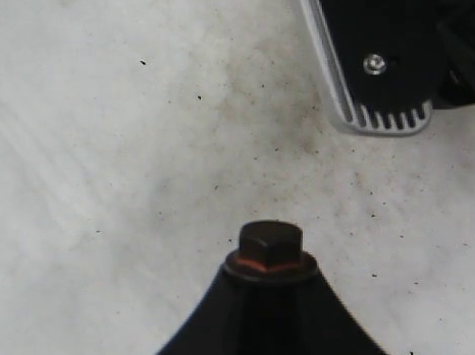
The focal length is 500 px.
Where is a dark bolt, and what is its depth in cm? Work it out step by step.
Location: (269, 244)
Opposite edges: (239, 246), (301, 246)
Size in pixels = 301 − 239 = 62 px
True size ≈ 1.3 cm
Distance from the camera = focal length × true size ÷ size in pixels = 500 × 1.3 ÷ 62 = 10.5 cm
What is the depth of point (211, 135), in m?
0.253
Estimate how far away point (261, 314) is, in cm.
10.4
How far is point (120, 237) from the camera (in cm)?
24.1
